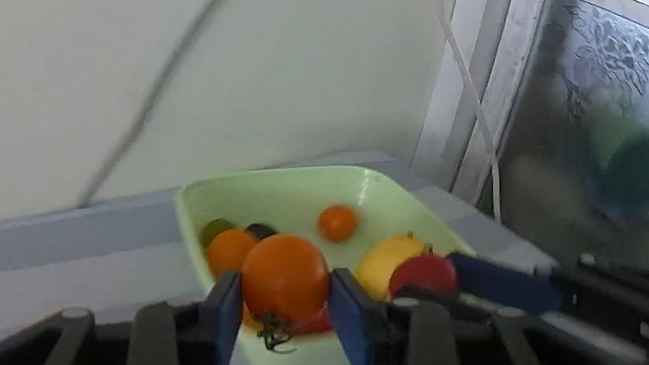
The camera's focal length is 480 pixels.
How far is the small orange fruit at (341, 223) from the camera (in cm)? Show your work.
Real size ≈ 3.2 cm
Edge pixels: (317, 223), (359, 223)
Apparent size = 359 - 317 = 42 px
Depth = focal length × real size / apparent size = 480 × 3.2 / 42 = 36.6 cm
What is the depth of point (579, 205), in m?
0.50
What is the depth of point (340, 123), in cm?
51.5
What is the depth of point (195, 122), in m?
0.41
